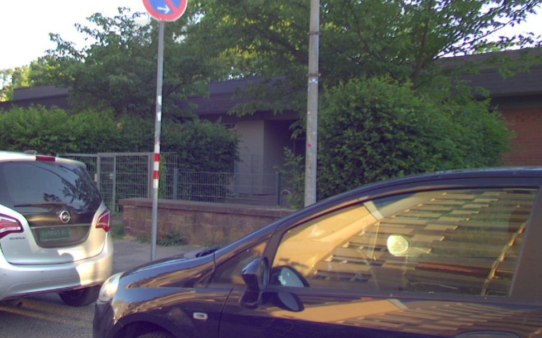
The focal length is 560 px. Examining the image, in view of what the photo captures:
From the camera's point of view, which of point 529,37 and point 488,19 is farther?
point 529,37

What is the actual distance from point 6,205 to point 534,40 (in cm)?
1000

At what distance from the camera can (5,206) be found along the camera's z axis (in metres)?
4.53

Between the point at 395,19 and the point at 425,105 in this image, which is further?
the point at 395,19

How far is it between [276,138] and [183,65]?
6981 millimetres

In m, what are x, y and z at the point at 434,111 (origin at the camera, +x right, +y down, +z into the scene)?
(2.21, -0.78, 8.15)

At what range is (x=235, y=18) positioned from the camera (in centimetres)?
1301

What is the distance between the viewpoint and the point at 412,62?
12.1m

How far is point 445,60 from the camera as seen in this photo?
11849 mm

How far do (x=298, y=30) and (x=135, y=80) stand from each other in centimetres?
459

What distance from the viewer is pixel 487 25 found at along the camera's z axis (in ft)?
32.9

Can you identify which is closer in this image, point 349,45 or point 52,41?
point 349,45

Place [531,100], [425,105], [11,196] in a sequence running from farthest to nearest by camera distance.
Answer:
[531,100] → [425,105] → [11,196]

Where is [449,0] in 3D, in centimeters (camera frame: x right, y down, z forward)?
(322, -303, 1079)

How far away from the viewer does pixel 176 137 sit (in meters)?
15.5

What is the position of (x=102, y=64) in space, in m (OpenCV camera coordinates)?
(-5.37, -3.23, 17.04)

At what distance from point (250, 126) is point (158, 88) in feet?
17.3

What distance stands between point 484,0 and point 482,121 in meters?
3.45

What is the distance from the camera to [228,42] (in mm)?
13020

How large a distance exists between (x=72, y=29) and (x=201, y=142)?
487cm

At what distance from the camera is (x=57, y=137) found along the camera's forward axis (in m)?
11.9

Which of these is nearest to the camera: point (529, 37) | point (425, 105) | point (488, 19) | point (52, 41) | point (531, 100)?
point (425, 105)

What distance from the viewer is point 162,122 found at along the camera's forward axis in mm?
16554
